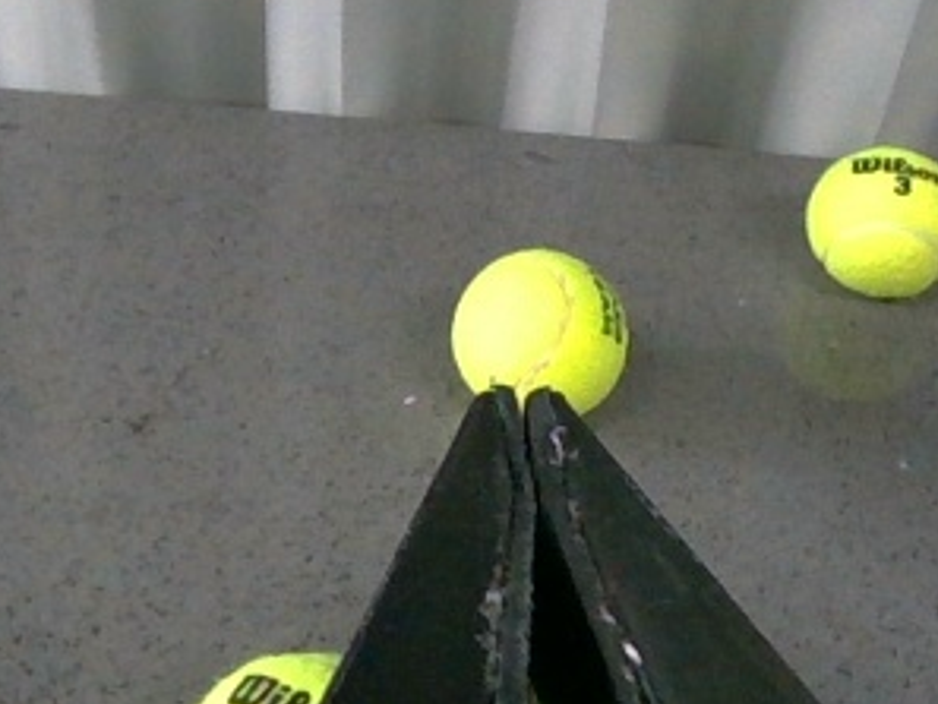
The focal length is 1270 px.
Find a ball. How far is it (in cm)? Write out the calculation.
Pixel: (544, 323)
Edges: (459, 309), (626, 343)
Size in pixels = √((626 - 459)² + (343 - 309)²) = 170 px
Physical size ≈ 6.4 cm
Depth = focal length · physical size / size in pixels = 1270 · 6.4 / 170 = 47.8 cm
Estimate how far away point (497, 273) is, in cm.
48.0
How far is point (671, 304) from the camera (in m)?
0.56
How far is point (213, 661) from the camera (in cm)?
39.2
